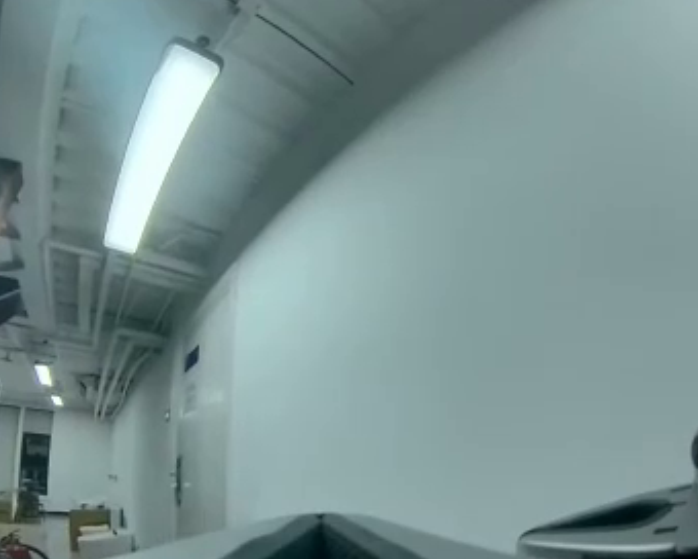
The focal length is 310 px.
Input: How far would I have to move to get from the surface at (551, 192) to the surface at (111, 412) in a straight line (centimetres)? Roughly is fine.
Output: Approximately 495 centimeters.
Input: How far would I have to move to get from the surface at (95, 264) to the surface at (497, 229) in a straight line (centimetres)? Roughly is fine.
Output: Approximately 211 centimeters.
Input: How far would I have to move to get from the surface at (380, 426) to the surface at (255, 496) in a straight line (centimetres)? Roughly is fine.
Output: Approximately 62 centimeters.
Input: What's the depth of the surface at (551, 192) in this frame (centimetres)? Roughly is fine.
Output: Approximately 57 centimeters.
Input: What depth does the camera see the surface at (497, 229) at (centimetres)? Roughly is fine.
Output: Approximately 63 centimeters.
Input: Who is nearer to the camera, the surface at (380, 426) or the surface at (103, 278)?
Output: The surface at (380, 426).
